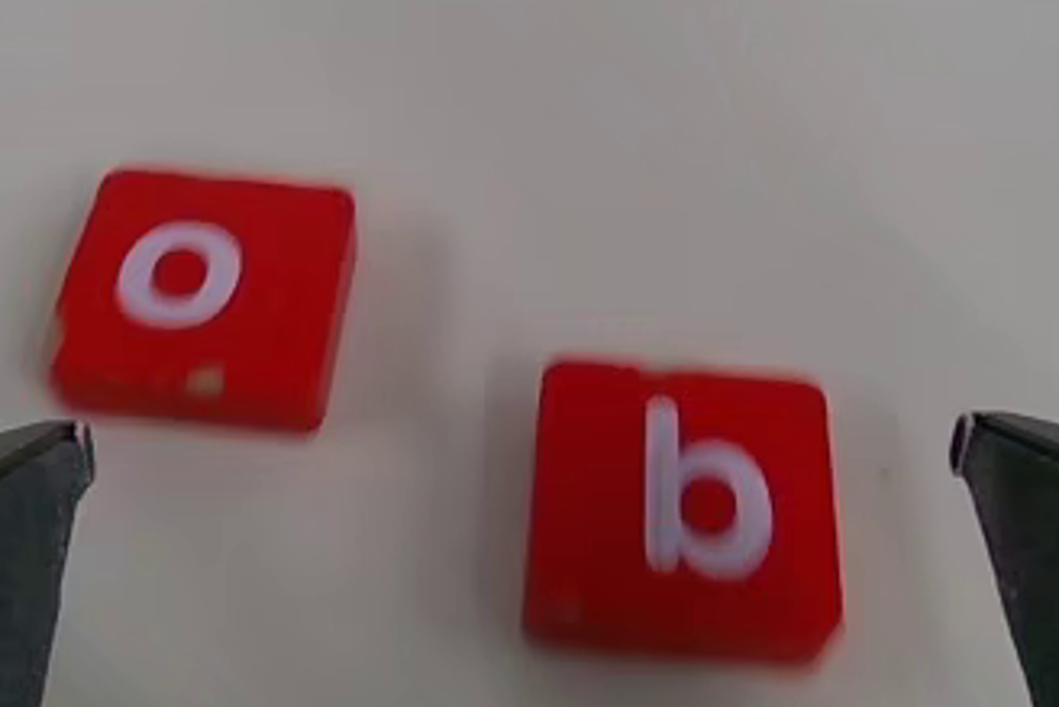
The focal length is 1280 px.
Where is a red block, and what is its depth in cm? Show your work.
Position in the image: (682, 524)
Edge pixels: (534, 501), (834, 524)
Span in pixels = sqrt((834 - 534)^2 + (524 - 501)^2) = 301 px
Real span ≈ 3.1 cm
Distance = focal length * real span / span in pixels = 1280 * 3.1 / 301 = 13.2 cm
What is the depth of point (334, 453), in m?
0.145
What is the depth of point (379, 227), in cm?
16.4
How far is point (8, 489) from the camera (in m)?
0.086
